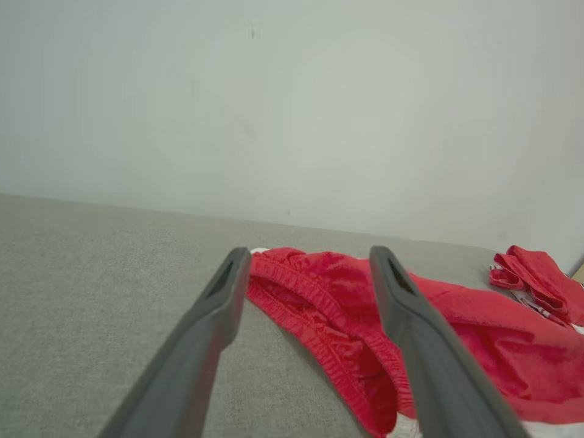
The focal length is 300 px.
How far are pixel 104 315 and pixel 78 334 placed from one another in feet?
0.070

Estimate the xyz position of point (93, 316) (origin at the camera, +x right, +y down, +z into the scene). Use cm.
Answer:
(-14.1, 6.9, 21.1)

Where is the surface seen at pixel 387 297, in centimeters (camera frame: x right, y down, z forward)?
(2.8, 2.2, 8.2)

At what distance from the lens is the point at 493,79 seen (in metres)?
0.696

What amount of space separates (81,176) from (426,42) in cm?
74.9

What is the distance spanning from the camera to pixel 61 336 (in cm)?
19.1

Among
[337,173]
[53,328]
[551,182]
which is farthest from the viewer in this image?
[551,182]

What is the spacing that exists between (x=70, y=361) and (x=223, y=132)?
1.627 ft

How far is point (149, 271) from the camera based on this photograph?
0.269 m

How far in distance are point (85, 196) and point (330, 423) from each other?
2.007ft

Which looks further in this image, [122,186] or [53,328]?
[122,186]

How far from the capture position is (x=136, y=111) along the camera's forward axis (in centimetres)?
54.9

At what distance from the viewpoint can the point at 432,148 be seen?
2.413 ft

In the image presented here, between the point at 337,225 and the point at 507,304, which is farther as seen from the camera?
the point at 337,225

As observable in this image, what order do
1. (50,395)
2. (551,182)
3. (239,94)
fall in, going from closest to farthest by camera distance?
(50,395)
(239,94)
(551,182)

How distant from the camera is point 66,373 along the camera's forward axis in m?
0.172

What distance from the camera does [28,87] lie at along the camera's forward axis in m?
0.496

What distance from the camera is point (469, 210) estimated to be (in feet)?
2.796

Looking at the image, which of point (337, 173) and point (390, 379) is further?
point (337, 173)

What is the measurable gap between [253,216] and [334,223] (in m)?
0.207

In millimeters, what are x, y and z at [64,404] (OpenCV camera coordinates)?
(-125, 102, 157)

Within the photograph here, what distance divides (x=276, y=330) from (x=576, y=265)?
1.455 meters

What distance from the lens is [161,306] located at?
233 millimetres
